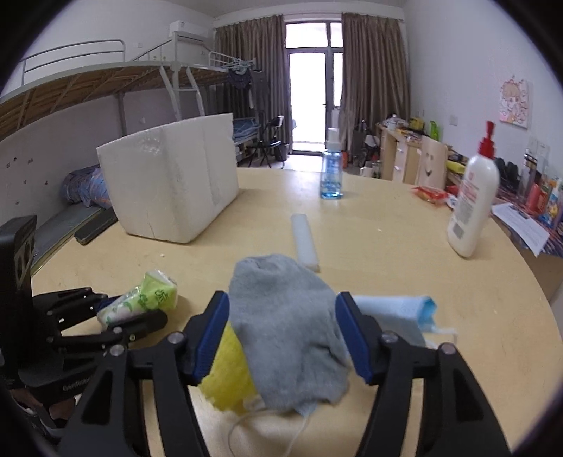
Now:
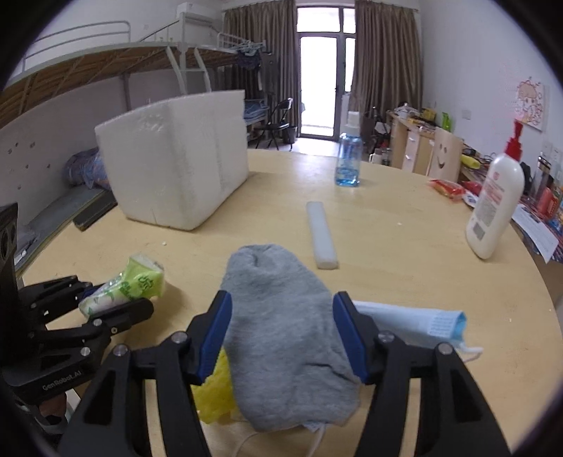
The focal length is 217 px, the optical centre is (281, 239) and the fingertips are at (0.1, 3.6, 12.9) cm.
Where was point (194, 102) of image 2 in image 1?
[187, 126]
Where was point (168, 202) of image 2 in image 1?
[165, 218]
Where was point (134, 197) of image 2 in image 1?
[133, 214]
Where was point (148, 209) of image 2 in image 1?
[147, 225]
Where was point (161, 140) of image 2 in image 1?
[158, 161]
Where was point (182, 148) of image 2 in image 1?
[177, 168]
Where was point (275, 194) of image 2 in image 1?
[263, 208]
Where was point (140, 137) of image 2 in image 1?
[139, 158]
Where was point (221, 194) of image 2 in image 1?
[214, 210]
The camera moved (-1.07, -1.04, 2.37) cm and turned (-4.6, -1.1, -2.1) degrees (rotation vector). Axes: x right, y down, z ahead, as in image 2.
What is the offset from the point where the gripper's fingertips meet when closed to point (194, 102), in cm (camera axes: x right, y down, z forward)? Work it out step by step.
In image 1: (187, 126)
Lens distortion: too large to triangulate
Depth ≈ 18.9 cm
Right of the camera ≈ -9.6 cm
Down from the camera ≈ -15.1 cm
Offset = (right, down, depth) - fingertips = (-9.6, -15.1, 18.9) - (0.1, 3.6, 12.9) = (-9.7, -18.7, 6.0) cm
Between the fingers? no
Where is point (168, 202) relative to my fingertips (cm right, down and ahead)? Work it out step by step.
In image 1: (165, 218)
Lens distortion: too large to triangulate
Depth ≈ 23.4 cm
Right of the camera ≈ -13.8 cm
Down from the camera ≈ -4.5 cm
Offset = (right, down, depth) - fingertips = (-13.8, -4.5, 23.4) - (0.1, 3.6, 12.9) = (-13.9, -8.1, 10.5) cm
Between the fingers? no
